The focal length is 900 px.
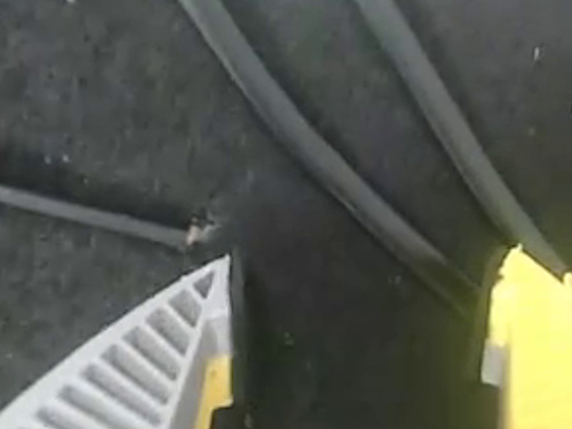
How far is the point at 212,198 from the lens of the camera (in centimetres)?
11.9

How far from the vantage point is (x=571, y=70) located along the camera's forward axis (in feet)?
0.385

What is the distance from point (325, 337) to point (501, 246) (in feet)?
0.089

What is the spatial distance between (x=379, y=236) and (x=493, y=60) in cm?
2.8

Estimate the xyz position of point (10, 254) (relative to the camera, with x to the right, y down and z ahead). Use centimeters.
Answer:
(-3.5, 0.5, 11.9)

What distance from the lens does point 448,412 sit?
0.127 meters

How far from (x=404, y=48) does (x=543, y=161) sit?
25 millimetres

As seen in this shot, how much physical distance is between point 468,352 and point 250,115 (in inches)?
1.76

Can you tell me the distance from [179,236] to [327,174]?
2.1 centimetres

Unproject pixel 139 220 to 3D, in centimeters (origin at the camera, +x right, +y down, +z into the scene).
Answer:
(-1.9, 0.1, 11.9)

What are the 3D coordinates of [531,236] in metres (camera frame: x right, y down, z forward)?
(0.033, 0.003, 0.121)

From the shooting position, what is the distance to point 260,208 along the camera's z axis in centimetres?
11.9

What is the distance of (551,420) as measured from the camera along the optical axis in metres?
0.092

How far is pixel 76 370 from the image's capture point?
0.330 feet

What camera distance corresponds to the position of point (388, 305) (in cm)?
12.3

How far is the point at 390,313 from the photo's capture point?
4.86 inches

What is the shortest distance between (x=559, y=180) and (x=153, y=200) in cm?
5.5

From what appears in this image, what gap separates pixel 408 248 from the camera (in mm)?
121
